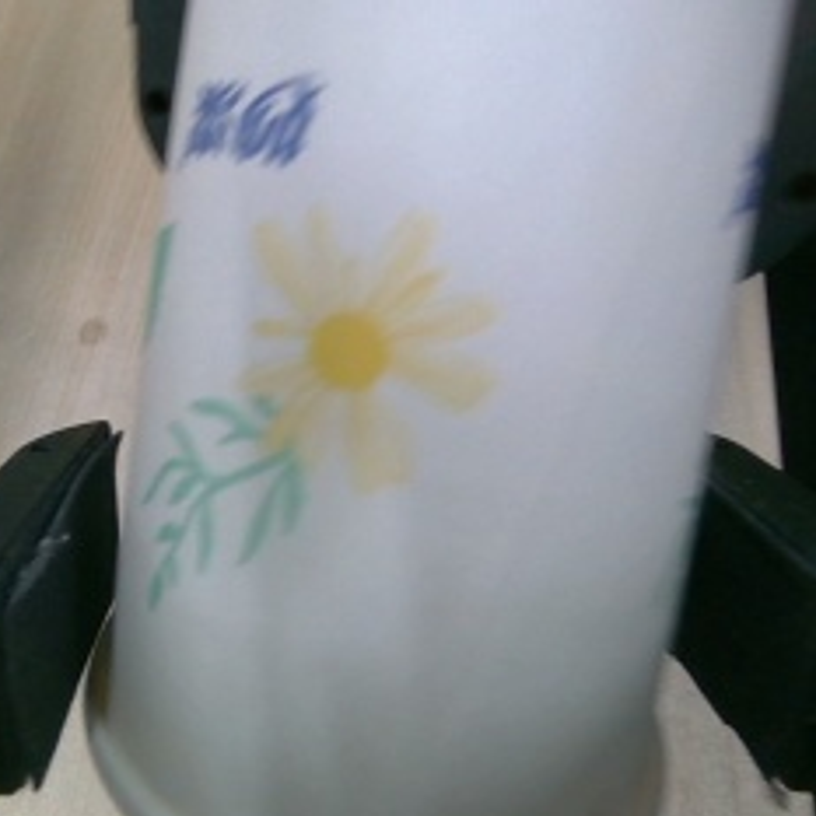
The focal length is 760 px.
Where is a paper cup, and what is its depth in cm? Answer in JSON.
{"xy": [464, 166], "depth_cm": 5.0}
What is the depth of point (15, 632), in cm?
7.4
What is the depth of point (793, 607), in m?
0.068
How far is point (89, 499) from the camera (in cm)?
9.1
